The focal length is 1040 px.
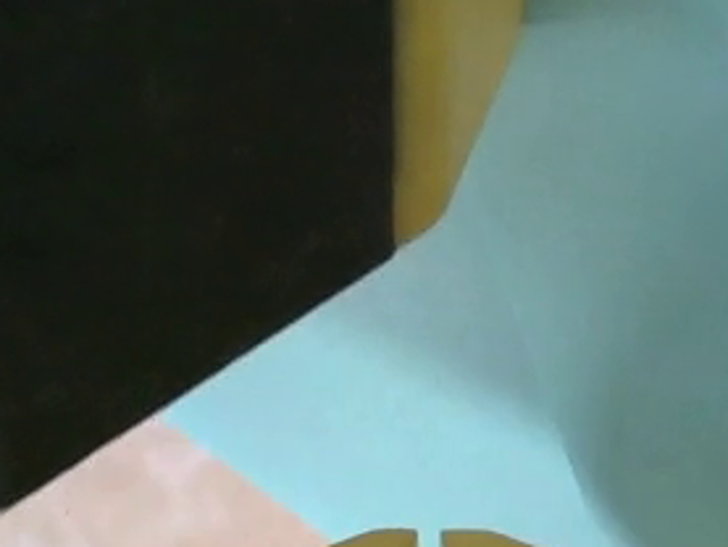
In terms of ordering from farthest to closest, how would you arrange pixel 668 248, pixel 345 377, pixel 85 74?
1. pixel 345 377
2. pixel 668 248
3. pixel 85 74

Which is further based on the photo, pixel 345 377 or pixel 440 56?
pixel 345 377

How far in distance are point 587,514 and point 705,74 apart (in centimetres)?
5.0

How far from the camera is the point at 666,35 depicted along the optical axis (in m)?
0.10

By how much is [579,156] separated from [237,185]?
2.16 inches

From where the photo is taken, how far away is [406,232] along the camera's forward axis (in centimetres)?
7.6

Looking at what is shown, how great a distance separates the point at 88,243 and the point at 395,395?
73 mm

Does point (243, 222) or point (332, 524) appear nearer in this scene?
point (243, 222)

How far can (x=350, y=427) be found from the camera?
0.13 metres

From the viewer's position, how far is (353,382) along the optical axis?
0.424 ft

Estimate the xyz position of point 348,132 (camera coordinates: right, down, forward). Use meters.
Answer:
(-0.001, -0.009, 0.067)

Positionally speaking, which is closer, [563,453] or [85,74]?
[85,74]

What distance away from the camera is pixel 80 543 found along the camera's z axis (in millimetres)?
162

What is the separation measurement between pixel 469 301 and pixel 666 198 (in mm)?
26

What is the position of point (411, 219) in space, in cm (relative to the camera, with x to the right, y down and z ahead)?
(0.4, -0.4, 7.6)

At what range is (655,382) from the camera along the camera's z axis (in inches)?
4.30

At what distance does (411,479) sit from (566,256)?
3.6cm

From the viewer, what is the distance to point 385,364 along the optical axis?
0.13 meters

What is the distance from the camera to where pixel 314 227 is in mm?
67

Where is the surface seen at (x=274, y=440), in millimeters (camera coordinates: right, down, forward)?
(-11, 21, 138)

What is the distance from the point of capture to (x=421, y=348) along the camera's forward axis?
12.3cm

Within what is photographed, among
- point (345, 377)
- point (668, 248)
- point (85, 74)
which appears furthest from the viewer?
point (345, 377)
